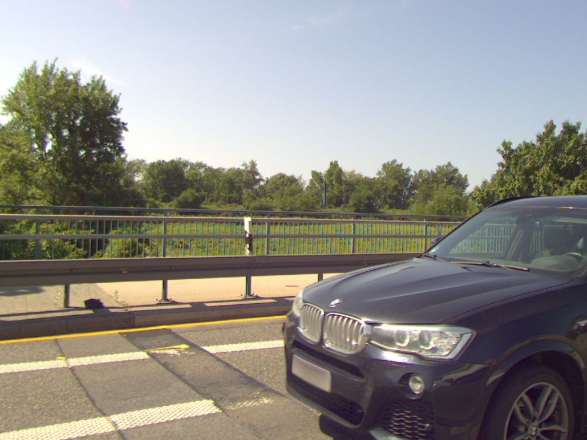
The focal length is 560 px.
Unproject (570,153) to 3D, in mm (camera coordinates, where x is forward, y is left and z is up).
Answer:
(27754, -13846, 3201)

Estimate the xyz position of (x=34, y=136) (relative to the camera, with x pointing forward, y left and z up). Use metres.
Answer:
(53.89, 24.61, 7.67)

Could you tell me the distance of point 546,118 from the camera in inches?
1132

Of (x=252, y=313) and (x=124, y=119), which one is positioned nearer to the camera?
(x=252, y=313)

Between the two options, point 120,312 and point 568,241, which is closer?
point 568,241

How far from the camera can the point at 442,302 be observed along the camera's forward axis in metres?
3.78

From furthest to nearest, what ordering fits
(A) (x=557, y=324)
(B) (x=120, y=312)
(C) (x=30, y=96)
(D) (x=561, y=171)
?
1. (C) (x=30, y=96)
2. (D) (x=561, y=171)
3. (B) (x=120, y=312)
4. (A) (x=557, y=324)

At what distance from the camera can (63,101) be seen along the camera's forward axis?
160 feet

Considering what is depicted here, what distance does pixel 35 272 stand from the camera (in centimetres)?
701

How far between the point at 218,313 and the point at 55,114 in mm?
47271

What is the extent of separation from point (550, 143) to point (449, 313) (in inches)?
1092

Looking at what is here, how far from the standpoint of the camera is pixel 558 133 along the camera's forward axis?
28268mm

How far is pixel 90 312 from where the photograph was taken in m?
7.15

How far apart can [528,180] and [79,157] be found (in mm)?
41608

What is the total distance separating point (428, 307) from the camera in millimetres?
3823

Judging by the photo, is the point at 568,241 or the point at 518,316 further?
the point at 568,241

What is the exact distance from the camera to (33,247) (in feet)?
41.0

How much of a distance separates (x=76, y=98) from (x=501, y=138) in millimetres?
37570

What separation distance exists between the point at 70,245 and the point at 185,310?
5989 mm

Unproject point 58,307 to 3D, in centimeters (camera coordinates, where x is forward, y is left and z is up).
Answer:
(735, 304, -109)

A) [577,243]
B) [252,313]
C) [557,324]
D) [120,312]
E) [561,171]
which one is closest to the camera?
[557,324]

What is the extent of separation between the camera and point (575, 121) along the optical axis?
2858 cm

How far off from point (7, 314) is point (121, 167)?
167 feet
